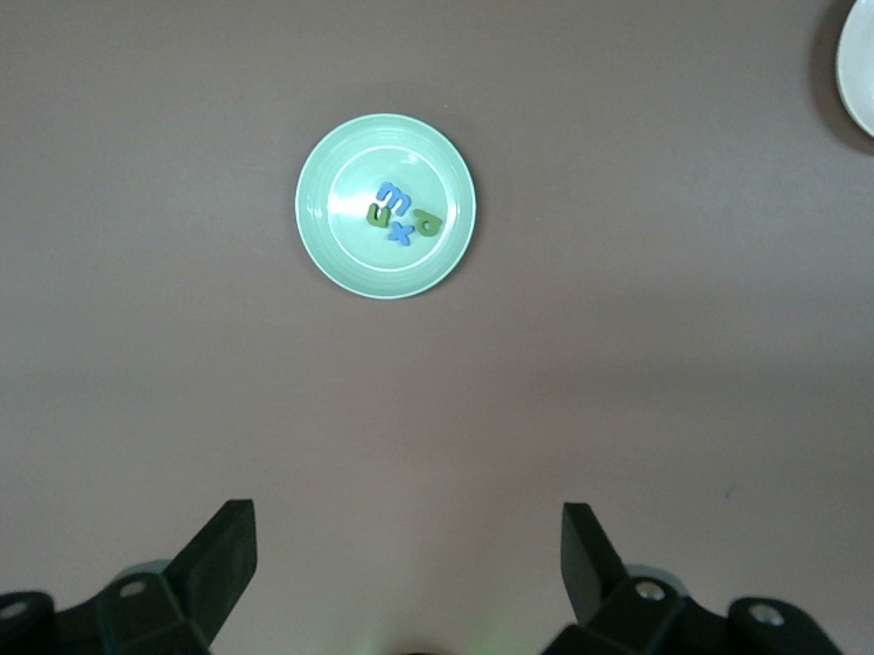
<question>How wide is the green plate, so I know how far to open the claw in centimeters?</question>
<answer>19.7 centimetres</answer>
